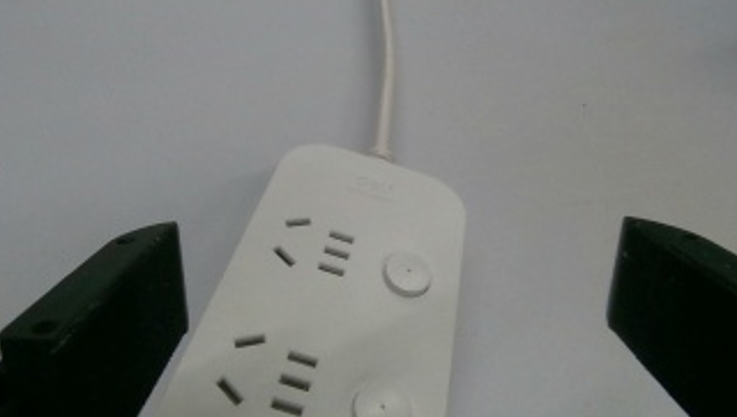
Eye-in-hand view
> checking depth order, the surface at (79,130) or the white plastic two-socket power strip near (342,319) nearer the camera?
white plastic two-socket power strip near (342,319)
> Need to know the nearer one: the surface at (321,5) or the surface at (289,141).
surface at (289,141)
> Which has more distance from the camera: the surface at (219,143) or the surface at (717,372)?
surface at (219,143)
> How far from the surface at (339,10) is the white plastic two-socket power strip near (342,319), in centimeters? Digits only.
23.2
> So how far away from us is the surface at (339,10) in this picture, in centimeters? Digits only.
31.0
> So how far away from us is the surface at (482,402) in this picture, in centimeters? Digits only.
16.2
